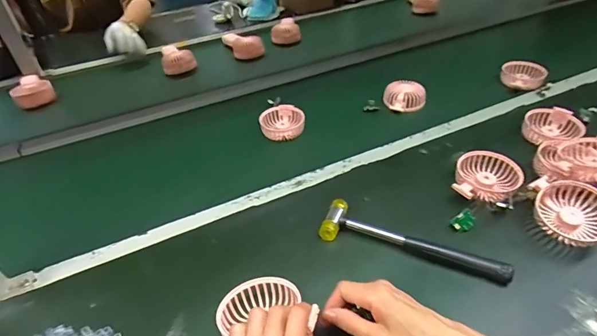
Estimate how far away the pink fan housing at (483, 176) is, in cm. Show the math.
Edges: (454, 176), (524, 176)
Physical span: about 10.7 cm
Span in the image = 524 - 454 = 70 px
Focal length: about 370 px
Depth = focal length * physical span / span in the image = 370 * 10.7 / 70 = 56.6 cm
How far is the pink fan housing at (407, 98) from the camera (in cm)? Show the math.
Edges: (382, 96), (426, 96)
Physical span: about 9.6 cm
Span in the image = 426 - 382 = 44 px
Depth = focal length * physical span / span in the image = 370 * 9.6 / 44 = 80.7 cm
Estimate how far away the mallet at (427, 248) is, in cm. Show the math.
Edges: (323, 220), (513, 268)
Physical span: about 26.2 cm
Span in the image = sqrt((513 - 323)^2 + (268 - 220)^2) = 196 px
Depth = focal length * physical span / span in the image = 370 * 26.2 / 196 = 49.5 cm
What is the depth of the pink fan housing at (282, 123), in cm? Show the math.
Edges: (258, 121), (305, 121)
Physical span: about 9.7 cm
Span in the image = 305 - 258 = 47 px
Depth = focal length * physical span / span in the image = 370 * 9.7 / 47 = 76.4 cm
